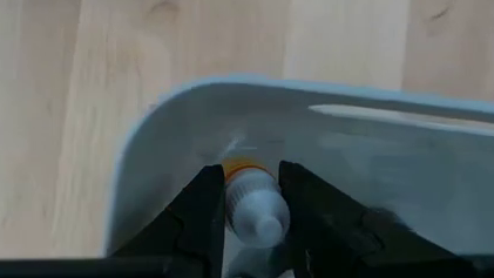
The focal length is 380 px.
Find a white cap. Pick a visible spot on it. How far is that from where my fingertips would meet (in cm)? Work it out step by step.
Where the fingertips would meet: pixel (248, 173), depth ≈ 11.0 cm
White cap: pixel (251, 205), depth ≈ 8.9 cm
Ahead = object depth - fingertip depth = 8.9 - 11.0 = -2.1 cm
Right of the fingertips ≈ -0.1 cm
Down from the fingertips ≈ 0.4 cm
Total distance = √(ahead² + right² + down²) = √((-2.1)² + (-0.1)² + 0.4²) = 2.1 cm
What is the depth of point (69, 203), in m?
0.164
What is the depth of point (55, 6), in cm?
16.9
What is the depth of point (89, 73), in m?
0.165
